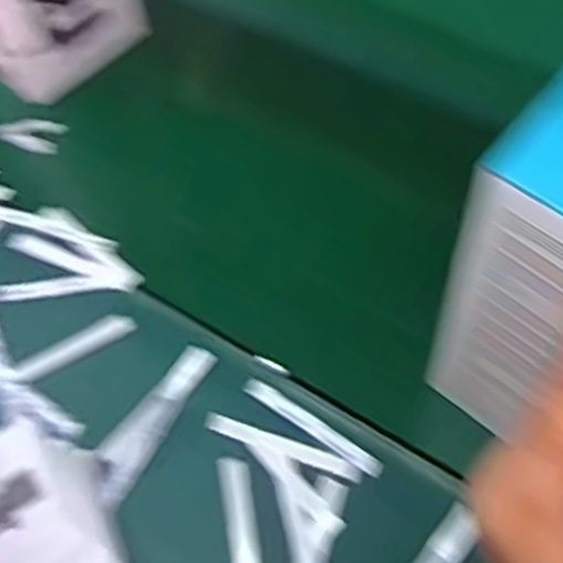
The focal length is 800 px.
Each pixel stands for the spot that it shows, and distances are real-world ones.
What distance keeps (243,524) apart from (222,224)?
0.356 meters

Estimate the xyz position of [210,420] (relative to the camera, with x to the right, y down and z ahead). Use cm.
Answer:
(-4.4, 8.3, 50.6)

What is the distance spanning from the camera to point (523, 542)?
9.02 inches

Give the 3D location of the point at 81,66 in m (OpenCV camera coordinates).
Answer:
(-0.168, -0.182, 0.658)

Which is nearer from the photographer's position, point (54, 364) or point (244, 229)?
point (54, 364)

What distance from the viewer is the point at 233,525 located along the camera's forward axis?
48.0 centimetres

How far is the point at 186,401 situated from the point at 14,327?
0.446 feet

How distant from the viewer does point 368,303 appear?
763 mm

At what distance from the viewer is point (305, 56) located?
2.481 ft

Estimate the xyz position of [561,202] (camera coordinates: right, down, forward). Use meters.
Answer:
(0.108, -0.031, 0.311)

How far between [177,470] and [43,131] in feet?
1.010

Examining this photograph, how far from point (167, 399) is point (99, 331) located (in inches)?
2.88

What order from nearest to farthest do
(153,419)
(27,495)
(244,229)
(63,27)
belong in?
(27,495) → (153,419) → (63,27) → (244,229)

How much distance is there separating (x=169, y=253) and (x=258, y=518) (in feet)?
1.133

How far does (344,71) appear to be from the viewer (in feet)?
2.478

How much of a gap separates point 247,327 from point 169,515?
304mm

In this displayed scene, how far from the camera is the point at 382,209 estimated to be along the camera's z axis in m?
0.764

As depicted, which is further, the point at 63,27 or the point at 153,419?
the point at 63,27

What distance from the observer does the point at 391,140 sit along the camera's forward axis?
0.755 m

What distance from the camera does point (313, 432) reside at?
0.508 meters

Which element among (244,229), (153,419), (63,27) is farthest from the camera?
(244,229)

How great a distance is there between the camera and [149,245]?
30.24 inches
